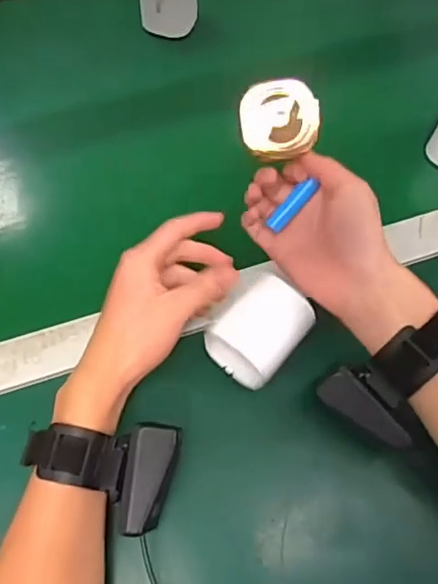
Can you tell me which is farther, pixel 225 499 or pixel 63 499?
pixel 225 499

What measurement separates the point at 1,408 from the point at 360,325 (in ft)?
0.887

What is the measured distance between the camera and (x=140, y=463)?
345 millimetres

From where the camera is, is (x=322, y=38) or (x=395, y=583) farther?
(x=322, y=38)

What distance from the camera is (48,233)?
725 mm

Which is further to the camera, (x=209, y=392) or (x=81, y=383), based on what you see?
(x=209, y=392)

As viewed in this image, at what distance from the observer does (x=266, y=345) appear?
0.395 m

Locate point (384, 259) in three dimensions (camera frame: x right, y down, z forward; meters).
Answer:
(0.110, -0.021, 0.368)

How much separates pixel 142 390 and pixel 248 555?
0.141m

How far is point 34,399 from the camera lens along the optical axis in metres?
0.422

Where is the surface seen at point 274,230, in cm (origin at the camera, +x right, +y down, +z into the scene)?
(4.2, -4.6, 42.4)

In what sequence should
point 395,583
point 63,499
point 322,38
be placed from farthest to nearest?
point 322,38 > point 395,583 > point 63,499

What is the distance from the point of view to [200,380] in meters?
0.422

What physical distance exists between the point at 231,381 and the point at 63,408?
0.130 m

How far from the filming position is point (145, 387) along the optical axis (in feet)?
1.354

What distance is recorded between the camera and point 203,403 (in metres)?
0.419

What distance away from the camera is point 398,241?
20.04 inches

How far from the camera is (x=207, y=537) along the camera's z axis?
39.3 centimetres

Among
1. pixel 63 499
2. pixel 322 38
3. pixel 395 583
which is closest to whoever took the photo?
pixel 63 499

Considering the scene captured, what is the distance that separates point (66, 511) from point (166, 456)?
0.068m

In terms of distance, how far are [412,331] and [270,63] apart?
2.325ft

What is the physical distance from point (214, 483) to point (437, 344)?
0.613ft

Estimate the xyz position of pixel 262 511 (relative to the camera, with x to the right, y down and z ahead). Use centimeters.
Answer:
(3.2, 16.1, 40.0)
